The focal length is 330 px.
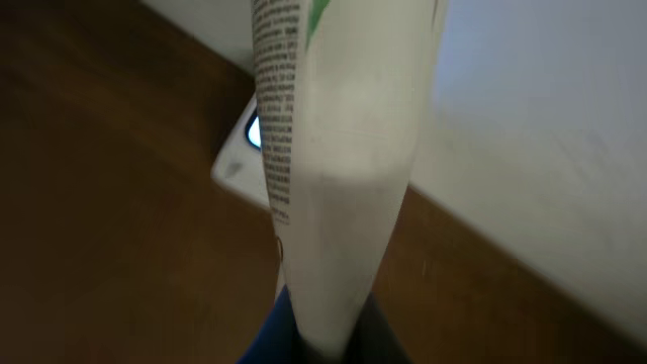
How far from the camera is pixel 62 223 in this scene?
284mm

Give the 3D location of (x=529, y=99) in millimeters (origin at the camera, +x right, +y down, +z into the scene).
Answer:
(188, -73, 293)

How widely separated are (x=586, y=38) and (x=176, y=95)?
38.0 centimetres

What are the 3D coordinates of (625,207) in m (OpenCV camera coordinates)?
(0.322, 0.029, 0.344)

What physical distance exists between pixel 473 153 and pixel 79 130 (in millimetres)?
412

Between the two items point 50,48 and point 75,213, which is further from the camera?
point 50,48

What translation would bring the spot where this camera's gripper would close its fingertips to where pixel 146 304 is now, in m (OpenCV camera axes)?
(-0.155, 0.076, 0.195)

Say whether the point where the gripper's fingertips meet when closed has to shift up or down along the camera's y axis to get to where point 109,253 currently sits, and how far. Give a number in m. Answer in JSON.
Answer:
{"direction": "down", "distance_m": 0.030}

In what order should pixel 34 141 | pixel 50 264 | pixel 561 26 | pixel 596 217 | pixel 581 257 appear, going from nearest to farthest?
1. pixel 561 26
2. pixel 50 264
3. pixel 34 141
4. pixel 596 217
5. pixel 581 257

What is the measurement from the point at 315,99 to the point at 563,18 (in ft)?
0.876

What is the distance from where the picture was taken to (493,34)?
261 mm

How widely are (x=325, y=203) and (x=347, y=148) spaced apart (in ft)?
0.039

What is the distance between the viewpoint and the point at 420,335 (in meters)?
0.396

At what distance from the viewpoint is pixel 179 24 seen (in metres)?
0.392

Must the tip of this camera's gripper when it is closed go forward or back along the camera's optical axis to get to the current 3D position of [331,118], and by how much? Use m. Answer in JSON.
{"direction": "back", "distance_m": 0.034}

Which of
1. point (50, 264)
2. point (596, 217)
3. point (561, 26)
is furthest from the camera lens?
point (596, 217)

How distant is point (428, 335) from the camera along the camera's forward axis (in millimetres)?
401

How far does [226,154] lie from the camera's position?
0.309 m

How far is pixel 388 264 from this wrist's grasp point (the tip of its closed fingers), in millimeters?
336

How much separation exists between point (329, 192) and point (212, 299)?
0.293 meters

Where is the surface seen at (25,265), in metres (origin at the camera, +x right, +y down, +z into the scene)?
(-0.240, 0.069, 0.265)

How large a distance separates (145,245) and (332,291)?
0.292 meters

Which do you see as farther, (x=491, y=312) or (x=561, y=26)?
(x=491, y=312)

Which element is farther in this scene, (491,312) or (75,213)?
(491,312)

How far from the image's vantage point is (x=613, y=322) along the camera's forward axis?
54.5cm

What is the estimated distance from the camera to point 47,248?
27.4cm

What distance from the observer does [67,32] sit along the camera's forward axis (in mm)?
340
